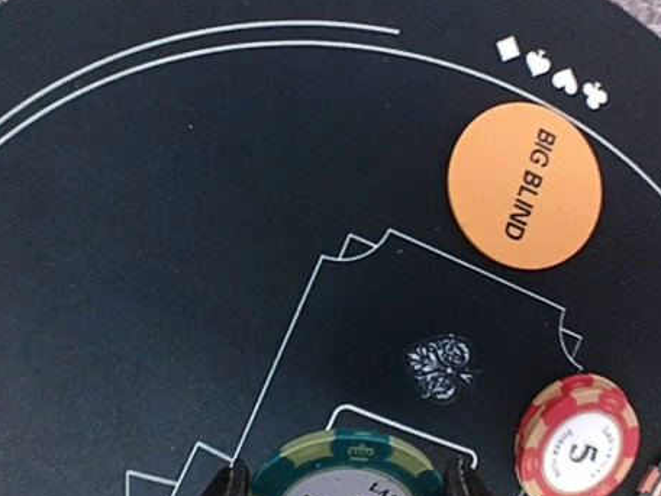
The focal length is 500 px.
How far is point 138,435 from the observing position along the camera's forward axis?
133 mm

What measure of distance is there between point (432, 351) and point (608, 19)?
12.8cm

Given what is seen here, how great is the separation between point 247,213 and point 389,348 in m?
0.054

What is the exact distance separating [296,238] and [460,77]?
68 mm

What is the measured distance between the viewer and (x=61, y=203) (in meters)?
0.136

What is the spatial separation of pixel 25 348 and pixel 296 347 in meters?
0.086

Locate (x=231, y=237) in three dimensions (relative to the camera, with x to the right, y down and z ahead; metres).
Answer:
(-0.028, -0.003, 0.136)

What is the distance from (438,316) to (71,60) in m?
0.139

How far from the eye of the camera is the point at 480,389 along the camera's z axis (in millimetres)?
135

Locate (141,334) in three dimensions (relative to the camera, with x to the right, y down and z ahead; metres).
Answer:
(-0.054, 0.025, 0.135)

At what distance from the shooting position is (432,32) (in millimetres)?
139

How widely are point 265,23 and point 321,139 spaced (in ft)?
0.133

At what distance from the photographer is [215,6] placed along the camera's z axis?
0.139m

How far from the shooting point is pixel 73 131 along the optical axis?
13.7 centimetres

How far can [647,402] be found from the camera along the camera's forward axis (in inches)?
5.34

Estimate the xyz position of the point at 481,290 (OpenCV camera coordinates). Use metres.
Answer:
(0.043, 0.012, 0.136)

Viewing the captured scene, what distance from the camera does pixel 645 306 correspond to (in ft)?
0.449

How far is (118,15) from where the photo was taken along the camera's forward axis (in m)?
0.138
